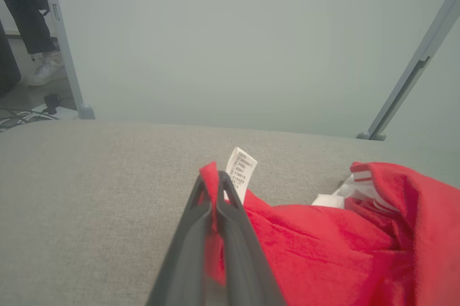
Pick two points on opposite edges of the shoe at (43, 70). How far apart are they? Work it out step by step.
Physical span ≈ 15.3 cm
Opposite edges: (40, 58), (47, 83)
Span in the image = √((47 − 40)² + (83 − 58)²) = 26 px
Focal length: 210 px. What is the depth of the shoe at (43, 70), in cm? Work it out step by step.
Distance from the camera = focal length × physical span / span in the image = 210 × 15.3 / 26 = 123.6 cm
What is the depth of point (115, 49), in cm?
55.2
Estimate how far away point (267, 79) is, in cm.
61.5
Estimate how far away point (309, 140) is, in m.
0.381
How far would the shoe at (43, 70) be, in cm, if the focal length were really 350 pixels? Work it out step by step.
Distance from the camera = focal length × physical span / span in the image = 350 × 15.3 / 26 = 206.0 cm
